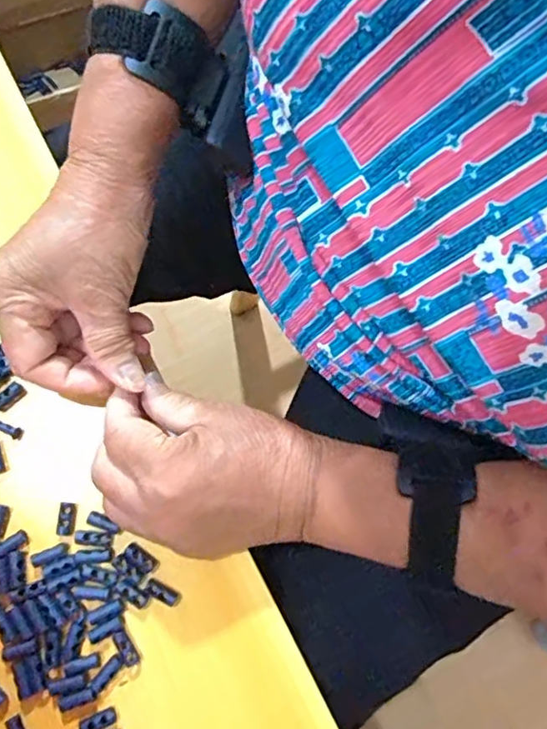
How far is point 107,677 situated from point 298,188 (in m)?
0.268

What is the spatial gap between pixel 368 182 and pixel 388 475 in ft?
0.450

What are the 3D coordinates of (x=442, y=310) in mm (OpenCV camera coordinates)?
(66, -21, 225)

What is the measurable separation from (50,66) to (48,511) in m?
0.838

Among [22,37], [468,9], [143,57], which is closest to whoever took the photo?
[468,9]

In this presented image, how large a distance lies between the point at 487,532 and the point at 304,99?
7.89 inches

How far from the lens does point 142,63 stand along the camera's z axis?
273mm

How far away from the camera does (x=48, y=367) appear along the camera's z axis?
30.2 cm

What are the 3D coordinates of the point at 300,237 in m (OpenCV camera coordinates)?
(0.013, -0.061, 0.279)

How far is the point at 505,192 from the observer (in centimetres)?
18.7

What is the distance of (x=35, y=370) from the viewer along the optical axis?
0.299 m

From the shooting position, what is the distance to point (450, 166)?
0.196m

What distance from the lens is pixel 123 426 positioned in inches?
11.43

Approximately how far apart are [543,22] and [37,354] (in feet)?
0.836

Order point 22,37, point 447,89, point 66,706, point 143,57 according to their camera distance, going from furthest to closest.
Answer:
point 22,37 > point 66,706 > point 143,57 > point 447,89

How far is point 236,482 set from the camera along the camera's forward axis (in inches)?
10.94

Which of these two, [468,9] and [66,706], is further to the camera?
[66,706]

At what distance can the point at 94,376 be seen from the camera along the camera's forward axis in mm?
312

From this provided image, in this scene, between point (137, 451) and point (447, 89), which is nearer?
point (447, 89)

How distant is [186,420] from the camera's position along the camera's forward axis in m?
0.304

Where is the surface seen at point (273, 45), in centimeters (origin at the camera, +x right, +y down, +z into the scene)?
(0.0, -12.1, 22.1)

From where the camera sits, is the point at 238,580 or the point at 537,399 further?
the point at 238,580

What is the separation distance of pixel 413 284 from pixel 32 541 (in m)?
0.246
